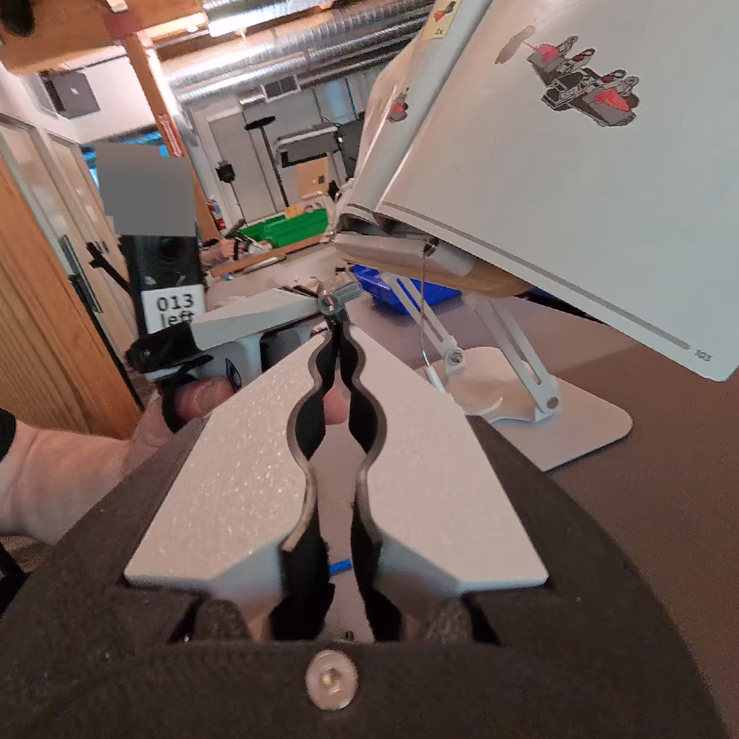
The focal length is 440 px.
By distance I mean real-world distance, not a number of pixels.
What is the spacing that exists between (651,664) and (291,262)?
6.039 ft

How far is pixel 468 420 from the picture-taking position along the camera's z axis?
0.315ft

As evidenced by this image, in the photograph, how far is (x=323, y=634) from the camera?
253 millimetres

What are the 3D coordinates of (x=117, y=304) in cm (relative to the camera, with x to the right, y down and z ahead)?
(-272.4, -70.8, 455.7)

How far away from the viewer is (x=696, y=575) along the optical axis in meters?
0.235

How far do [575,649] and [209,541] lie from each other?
0.052 m

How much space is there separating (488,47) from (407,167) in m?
0.078

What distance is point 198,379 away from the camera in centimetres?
21.5

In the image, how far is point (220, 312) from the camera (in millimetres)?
185

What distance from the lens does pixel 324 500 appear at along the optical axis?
14.17 inches

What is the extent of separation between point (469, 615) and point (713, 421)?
353mm

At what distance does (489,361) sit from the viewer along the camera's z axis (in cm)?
49.3

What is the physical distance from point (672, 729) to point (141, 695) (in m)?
0.059

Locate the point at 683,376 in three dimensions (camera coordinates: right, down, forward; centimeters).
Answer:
(25.7, 0.5, 38.8)

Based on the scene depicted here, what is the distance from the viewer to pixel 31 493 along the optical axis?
34.3 centimetres

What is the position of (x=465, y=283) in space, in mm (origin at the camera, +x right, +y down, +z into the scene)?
(53, -49, 257)

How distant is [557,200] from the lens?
0.203m
